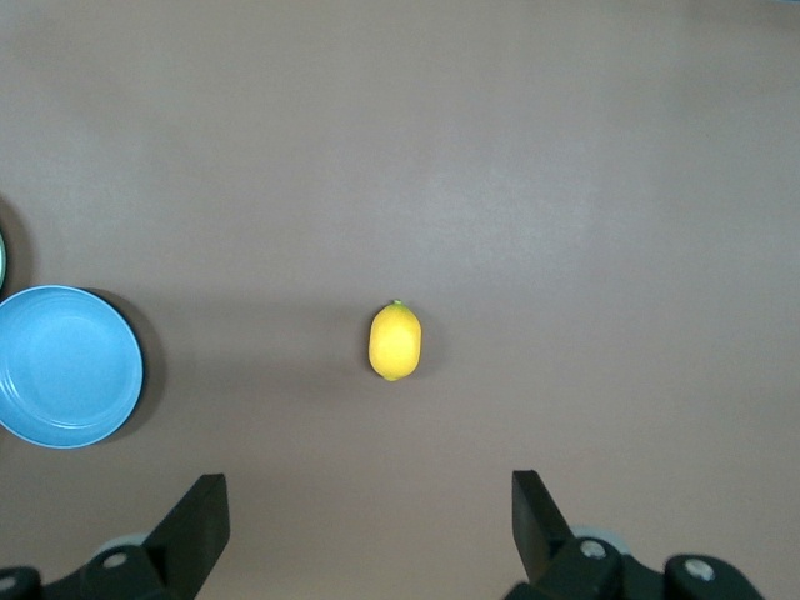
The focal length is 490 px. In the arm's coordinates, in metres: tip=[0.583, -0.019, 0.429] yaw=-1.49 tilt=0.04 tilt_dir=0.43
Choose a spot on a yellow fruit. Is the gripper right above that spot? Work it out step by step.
Yellow fruit: at (395, 334)
Spot straight below the gripper: (394, 328)
Error right in the image ≈ 0.000 m
Error up in the image ≈ -0.007 m
Image right, in the arm's axes = (cos(yaw), sin(yaw)) = (cos(-1.49), sin(-1.49)) = (0.081, -0.997)
Image up, in the arm's axes = (-sin(yaw), cos(yaw)) = (0.997, 0.081)
Move = error right × image right + error up × image up = 0.000 × (0.081, -0.997) + (-0.007) × (0.997, 0.081) = (-0.007, -0.001) m
Goal = tip + move = (0.583, -0.019) + (-0.007, -0.001) = (0.576, -0.020) m
Length of the move = √((-0.007)² + (-0.001)²) = 0.007 m
Lined up (within 0.02 m)? 0.007 < 0.02, so yes
